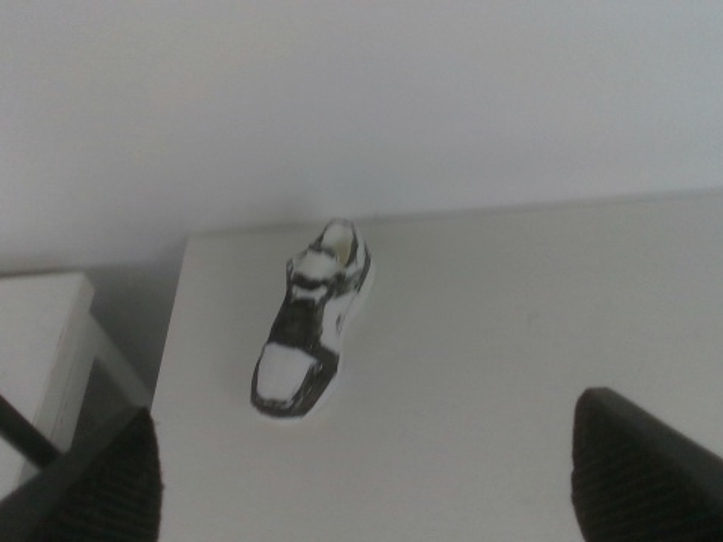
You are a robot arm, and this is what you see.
- If you measured straight from the point at (207, 128) to the point at (199, 419) with a ruler, what would you get in cm?
= 22.5
- The shoe near (311, 339) is how far from the camera in cm?
= 47.8
- Need depth of the low white cabinet near (20, 344) from the camera. (Unit: cm)
= 57.8
